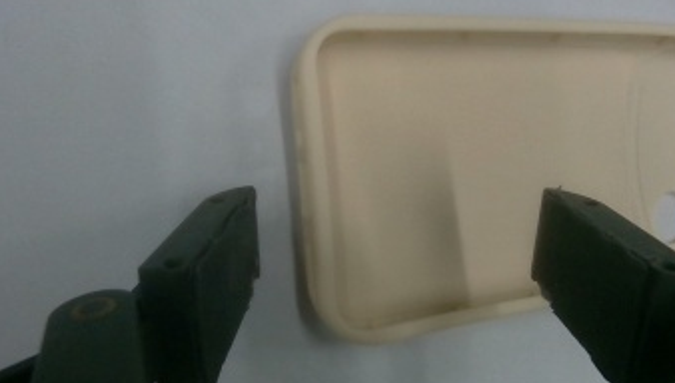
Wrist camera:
Q: How much further from the camera does the point at (576, 130) appear to be than the point at (150, 230)? Roughly is fine.
A: 3 cm
Q: Does the point at (430, 204) appear closer to the camera than the point at (116, 276) in this picture? True or false?
A: false
Q: In terms of depth, which comes first from the camera: the point at (20, 212) or the point at (402, 96)?
A: the point at (20, 212)
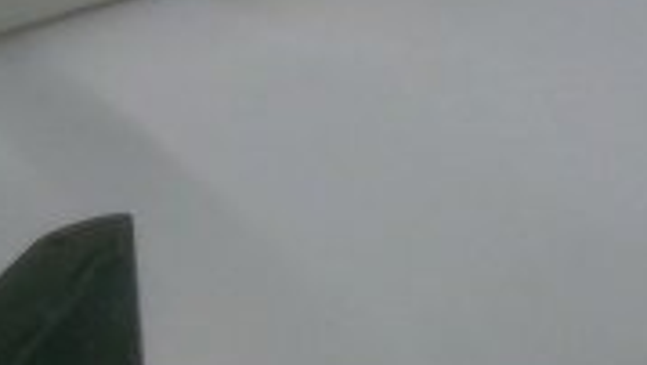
Q: How much further from the camera does the point at (417, 171) appear to be than the point at (63, 327)? Roughly is fine.
A: 21 cm
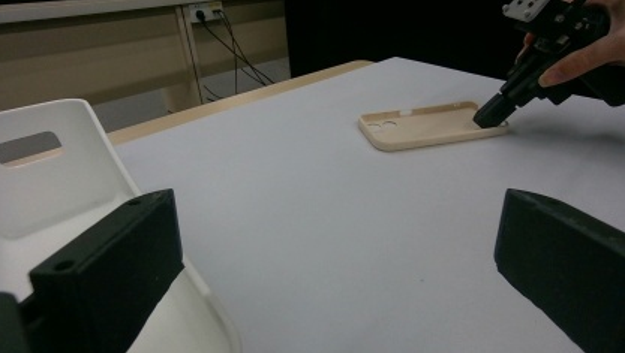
Q: How much further from the camera does the point at (367, 183) appear to be than the point at (147, 208)? Roughly is fine.
A: 24 cm
